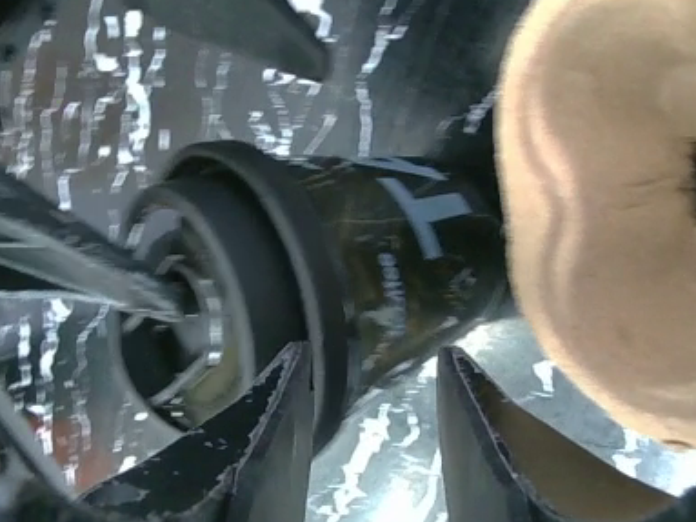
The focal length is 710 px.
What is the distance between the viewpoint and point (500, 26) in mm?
228

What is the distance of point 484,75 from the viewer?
235 mm

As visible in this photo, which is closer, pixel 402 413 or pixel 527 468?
pixel 527 468

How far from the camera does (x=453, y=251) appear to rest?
20.4 centimetres

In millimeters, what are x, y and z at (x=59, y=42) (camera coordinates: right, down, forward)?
(-165, -125, 416)

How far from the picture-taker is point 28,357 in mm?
529

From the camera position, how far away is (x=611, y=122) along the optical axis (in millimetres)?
160

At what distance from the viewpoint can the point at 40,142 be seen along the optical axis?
45.3 cm

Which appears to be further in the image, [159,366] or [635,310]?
[159,366]

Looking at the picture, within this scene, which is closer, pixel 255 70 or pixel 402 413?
pixel 402 413

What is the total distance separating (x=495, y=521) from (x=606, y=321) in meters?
0.100

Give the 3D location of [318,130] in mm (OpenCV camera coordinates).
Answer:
(-11, -53, 291)

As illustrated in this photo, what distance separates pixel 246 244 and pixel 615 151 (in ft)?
0.282

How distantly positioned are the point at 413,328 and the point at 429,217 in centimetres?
3.3

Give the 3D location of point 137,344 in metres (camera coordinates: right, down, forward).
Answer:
(-0.057, 0.023, 0.196)

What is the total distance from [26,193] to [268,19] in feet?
0.293

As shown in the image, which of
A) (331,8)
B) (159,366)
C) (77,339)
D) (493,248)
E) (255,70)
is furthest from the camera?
(77,339)

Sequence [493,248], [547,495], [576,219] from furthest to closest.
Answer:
[493,248], [576,219], [547,495]

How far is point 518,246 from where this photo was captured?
0.160 m

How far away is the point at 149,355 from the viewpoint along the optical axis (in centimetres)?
19.5

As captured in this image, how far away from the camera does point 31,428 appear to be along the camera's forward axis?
54.9 centimetres

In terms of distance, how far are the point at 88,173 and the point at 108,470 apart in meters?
0.197

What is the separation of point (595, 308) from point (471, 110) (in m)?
0.104
